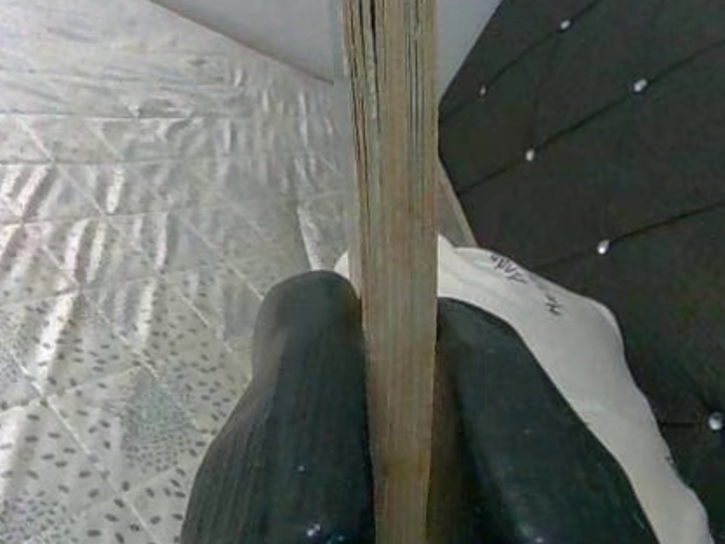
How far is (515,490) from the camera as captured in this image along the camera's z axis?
2.45 inches

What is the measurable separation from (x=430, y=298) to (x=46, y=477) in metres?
0.498

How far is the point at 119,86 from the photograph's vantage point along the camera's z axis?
991 millimetres

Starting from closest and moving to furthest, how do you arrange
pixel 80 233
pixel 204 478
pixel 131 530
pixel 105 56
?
pixel 204 478
pixel 131 530
pixel 80 233
pixel 105 56

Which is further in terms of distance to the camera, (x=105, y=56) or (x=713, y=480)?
(x=105, y=56)

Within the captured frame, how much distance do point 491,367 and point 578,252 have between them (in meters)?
0.920

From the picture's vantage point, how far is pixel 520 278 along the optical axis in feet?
2.558

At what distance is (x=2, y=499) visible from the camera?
46.8cm

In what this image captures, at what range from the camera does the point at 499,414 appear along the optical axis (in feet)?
0.228

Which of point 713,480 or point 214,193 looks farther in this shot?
point 214,193

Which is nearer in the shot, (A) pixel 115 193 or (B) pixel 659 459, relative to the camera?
(B) pixel 659 459

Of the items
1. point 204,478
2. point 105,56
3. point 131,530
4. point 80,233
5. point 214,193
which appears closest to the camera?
point 204,478

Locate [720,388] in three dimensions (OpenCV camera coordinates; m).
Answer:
(0.354, 0.116, 0.710)

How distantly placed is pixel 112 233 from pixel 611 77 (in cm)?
71.2

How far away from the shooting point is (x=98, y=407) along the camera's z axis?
1.852ft

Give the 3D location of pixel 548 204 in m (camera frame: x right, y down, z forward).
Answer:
(0.272, -0.098, 1.043)

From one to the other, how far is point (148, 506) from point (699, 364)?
0.558 metres

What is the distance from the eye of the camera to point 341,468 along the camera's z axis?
0.061m

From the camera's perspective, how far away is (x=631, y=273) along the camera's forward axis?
858 mm

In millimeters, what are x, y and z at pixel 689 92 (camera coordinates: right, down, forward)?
(398, -217, 871)

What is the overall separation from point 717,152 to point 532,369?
83.4 cm

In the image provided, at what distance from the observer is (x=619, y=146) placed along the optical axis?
94.7cm

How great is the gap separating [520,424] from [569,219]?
96.7 cm
